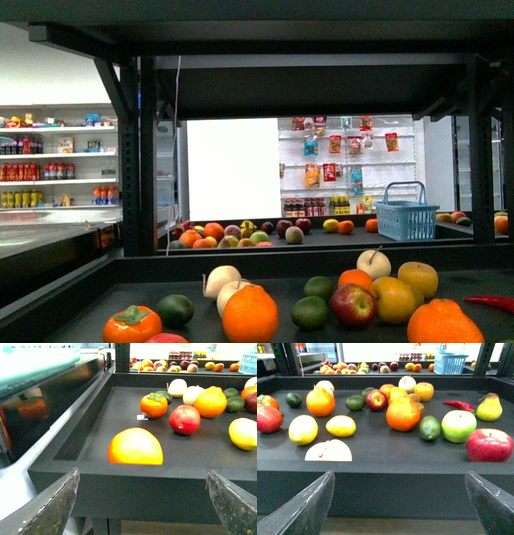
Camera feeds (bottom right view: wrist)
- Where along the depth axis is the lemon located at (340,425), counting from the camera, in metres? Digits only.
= 0.427
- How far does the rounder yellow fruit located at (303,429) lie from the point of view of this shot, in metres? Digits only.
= 0.390
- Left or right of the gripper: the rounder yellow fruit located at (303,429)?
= left
